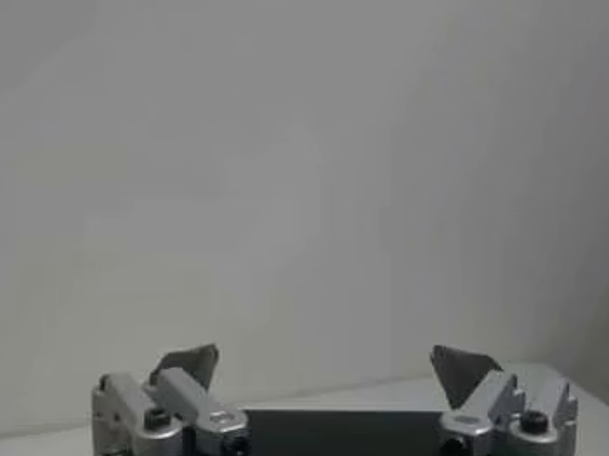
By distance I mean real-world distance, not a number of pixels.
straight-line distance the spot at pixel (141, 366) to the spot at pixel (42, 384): 11 centimetres
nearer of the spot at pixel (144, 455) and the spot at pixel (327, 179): The spot at pixel (144, 455)
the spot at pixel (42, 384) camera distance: 60 centimetres
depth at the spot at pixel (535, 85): 62 centimetres
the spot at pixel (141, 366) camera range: 60 centimetres
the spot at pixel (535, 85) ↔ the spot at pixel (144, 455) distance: 60 centimetres
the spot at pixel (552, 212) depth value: 63 centimetres
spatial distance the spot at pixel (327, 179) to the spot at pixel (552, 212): 26 centimetres
